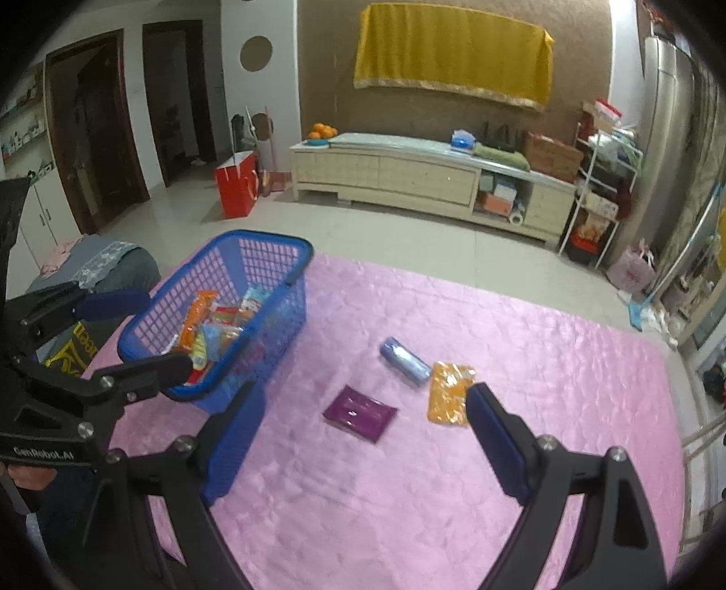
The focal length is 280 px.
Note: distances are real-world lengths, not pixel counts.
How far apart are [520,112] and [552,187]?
51.4 centimetres

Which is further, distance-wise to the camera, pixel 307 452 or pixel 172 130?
pixel 172 130

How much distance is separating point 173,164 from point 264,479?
397.8 centimetres

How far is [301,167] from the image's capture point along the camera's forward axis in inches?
61.53

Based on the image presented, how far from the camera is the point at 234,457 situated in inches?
2.75

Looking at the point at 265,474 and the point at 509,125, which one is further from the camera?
the point at 509,125

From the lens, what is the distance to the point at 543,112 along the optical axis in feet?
3.626

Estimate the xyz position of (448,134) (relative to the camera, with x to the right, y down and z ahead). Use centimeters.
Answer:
(52.1, -99.6, 147.5)

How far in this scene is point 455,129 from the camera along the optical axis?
1.438 m

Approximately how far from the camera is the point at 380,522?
0.220 metres

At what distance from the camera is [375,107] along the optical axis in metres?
1.500

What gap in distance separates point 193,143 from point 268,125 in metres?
2.033

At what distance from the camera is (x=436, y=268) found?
1.216m

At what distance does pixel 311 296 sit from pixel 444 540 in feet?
1.324

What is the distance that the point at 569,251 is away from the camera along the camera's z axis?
1.294 metres

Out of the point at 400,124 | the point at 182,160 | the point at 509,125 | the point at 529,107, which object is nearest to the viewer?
the point at 529,107

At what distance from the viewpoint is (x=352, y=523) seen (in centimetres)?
21.9

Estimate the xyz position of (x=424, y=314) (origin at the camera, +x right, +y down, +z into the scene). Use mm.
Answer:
(97, 30, 436)

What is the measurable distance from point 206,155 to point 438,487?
3.802 m

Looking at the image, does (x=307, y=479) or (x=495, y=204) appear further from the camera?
(x=495, y=204)

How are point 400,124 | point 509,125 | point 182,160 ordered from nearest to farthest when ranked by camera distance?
1. point 509,125
2. point 400,124
3. point 182,160

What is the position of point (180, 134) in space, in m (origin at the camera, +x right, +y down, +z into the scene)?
(-2.447, -2.201, 2.735)

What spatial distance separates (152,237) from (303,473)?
1.984 metres
